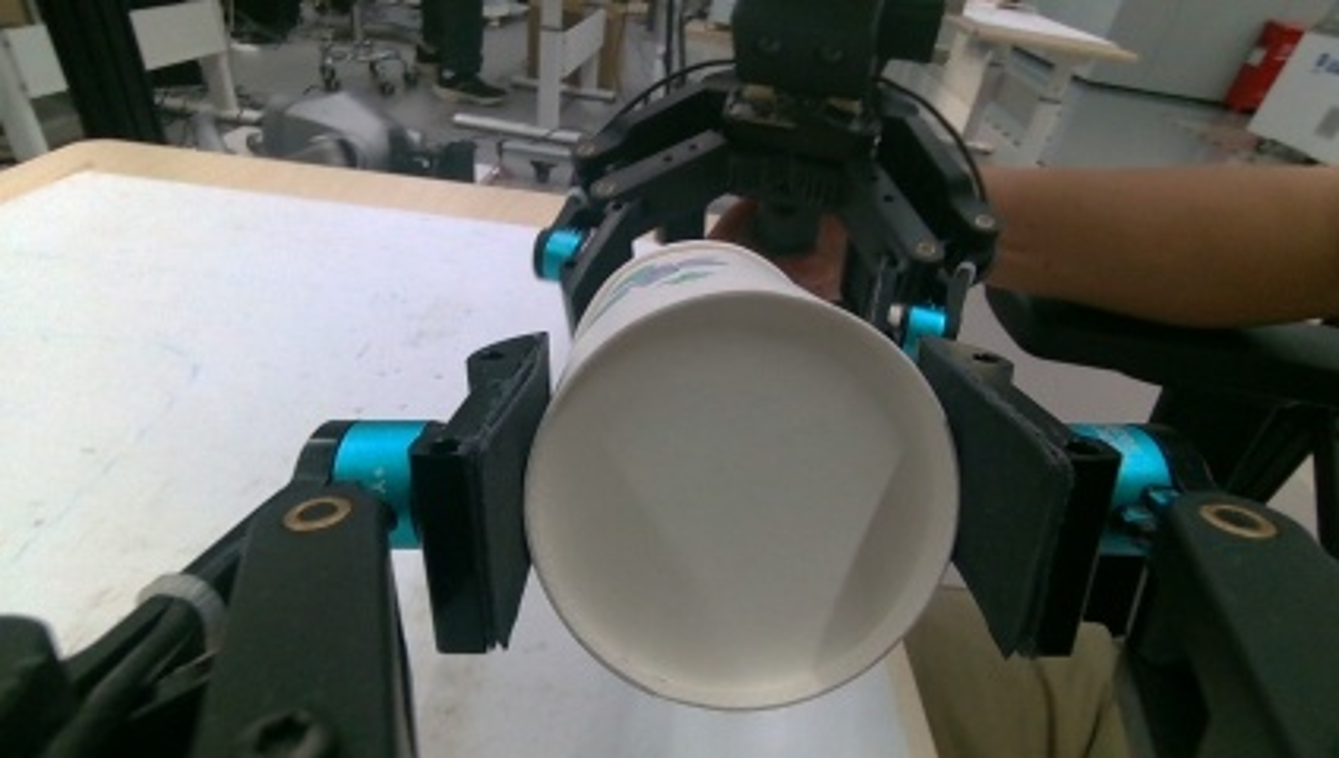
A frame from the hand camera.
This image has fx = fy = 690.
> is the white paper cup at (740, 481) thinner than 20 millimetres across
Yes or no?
No.
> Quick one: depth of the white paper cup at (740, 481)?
Approx. 3.5 inches.
